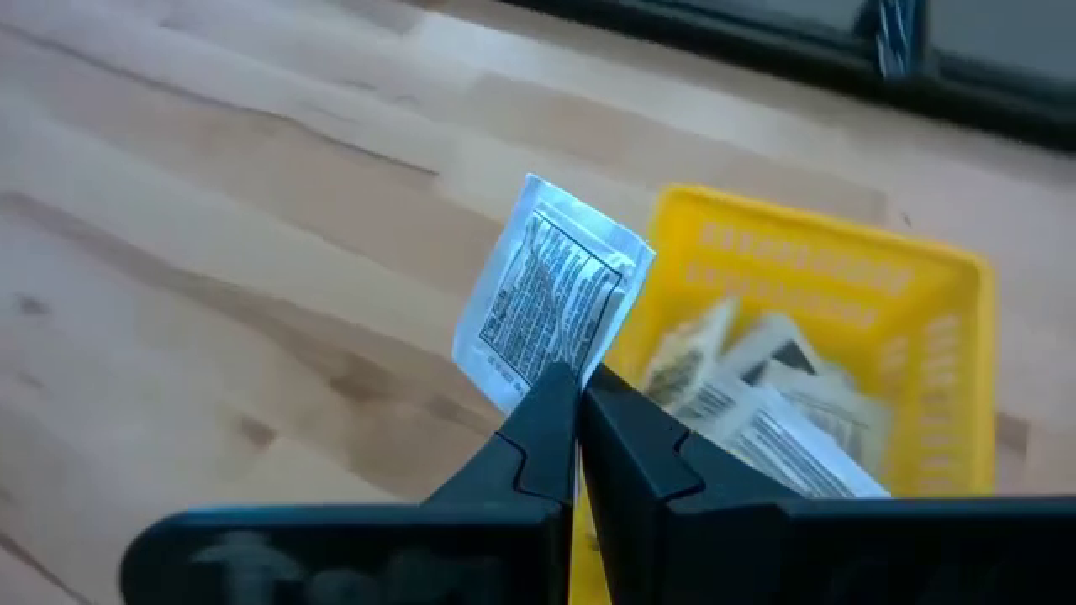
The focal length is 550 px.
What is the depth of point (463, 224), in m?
0.270
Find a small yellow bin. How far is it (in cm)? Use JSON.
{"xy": [883, 293], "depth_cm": 20.5}
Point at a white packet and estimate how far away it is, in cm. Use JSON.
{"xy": [562, 278], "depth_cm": 11.7}
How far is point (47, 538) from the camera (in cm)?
22.2
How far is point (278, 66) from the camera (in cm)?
32.6
